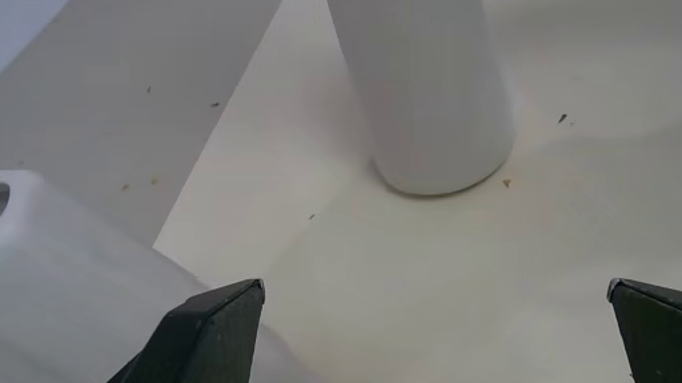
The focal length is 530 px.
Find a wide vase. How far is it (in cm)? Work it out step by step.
Pixel: (418, 71)
Opposite edges: (349, 75), (488, 35)
Size in pixels = sqrt((488 - 349)^2 + (75 - 35)^2) = 145 px
Actual size: about 6.7 cm
Depth = focal length * actual size / size in pixels = 530 * 6.7 / 145 = 24.5 cm
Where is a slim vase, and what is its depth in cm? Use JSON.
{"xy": [92, 337], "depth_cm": 13.9}
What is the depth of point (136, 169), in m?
0.406
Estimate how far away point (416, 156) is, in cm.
26.4
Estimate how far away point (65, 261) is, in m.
0.130
